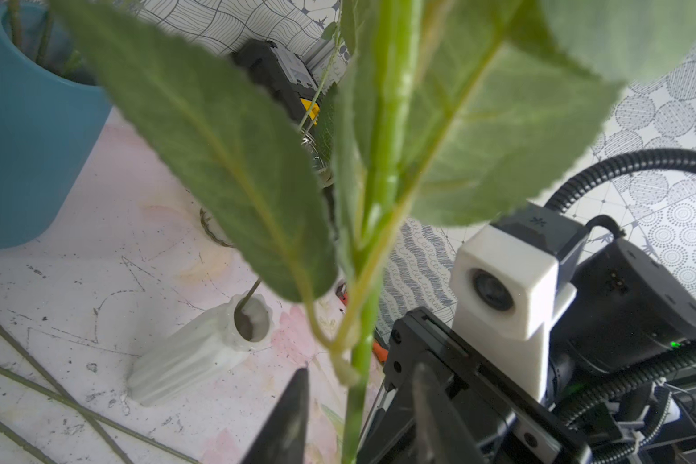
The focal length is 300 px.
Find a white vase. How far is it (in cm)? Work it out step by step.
Location: (215, 341)
Edges: (183, 326), (213, 374)
Size in the image = sqrt((213 - 183)^2 + (374 - 326)^2) = 57 px
Physical size: about 5.2 cm
Distance = focal length * physical size / size in the image = 300 * 5.2 / 57 = 27.4 cm
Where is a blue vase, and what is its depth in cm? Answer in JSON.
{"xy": [22, 119], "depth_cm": 20.8}
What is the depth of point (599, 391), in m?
0.174
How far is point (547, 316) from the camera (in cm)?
12.1
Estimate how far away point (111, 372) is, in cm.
32.1
